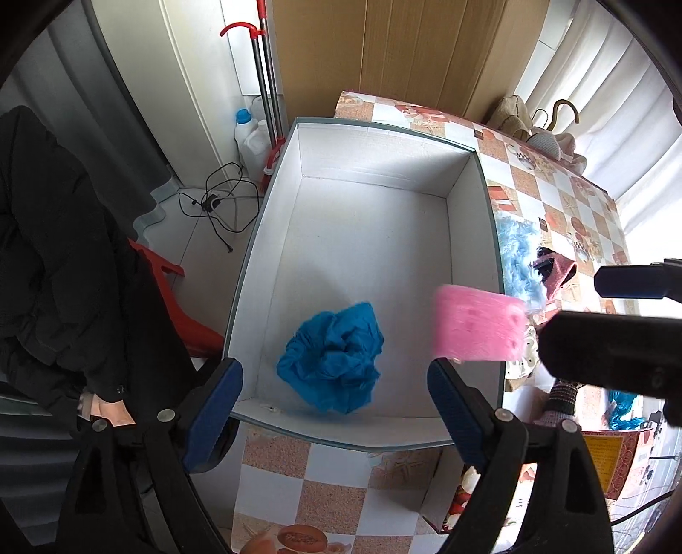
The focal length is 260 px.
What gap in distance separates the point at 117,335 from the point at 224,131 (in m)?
0.825

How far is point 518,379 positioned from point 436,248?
18.1 centimetres

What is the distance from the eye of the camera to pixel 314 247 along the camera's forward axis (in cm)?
28.8

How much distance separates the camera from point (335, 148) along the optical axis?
0.270m

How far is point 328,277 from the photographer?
0.277 metres

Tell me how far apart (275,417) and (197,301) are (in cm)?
79.8

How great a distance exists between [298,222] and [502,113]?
66.6 cm

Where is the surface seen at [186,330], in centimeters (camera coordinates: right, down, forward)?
(-38.9, 10.5, 60.3)

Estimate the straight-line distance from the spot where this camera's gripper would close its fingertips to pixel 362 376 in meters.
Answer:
0.094

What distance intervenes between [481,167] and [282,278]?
243 millimetres

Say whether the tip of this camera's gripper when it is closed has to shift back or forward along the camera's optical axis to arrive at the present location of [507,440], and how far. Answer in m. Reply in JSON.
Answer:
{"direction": "back", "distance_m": 0.075}

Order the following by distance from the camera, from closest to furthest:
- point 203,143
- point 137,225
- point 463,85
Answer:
point 463,85, point 203,143, point 137,225

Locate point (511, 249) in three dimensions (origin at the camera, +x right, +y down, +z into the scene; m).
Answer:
(0.214, -0.049, 0.263)

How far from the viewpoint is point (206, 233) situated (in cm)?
90.9

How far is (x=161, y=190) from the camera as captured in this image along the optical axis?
894 mm

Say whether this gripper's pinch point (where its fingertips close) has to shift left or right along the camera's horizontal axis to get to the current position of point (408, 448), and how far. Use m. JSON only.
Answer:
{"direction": "right", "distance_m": 0.048}

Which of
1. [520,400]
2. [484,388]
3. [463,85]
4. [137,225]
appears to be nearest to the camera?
[484,388]

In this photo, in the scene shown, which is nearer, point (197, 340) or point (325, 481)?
point (325, 481)

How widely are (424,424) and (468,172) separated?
0.869ft

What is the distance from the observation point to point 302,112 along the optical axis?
78.0 centimetres

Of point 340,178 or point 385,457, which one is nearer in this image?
point 385,457

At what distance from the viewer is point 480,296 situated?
137 mm

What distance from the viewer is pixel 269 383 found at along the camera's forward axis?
9.50 inches

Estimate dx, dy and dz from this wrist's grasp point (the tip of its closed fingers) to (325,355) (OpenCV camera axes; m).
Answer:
(-0.007, 0.015, 0.068)

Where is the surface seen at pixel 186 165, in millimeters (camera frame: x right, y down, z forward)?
(-595, -504, 843)

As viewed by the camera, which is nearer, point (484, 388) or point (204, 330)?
point (484, 388)

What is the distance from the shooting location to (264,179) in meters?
0.787
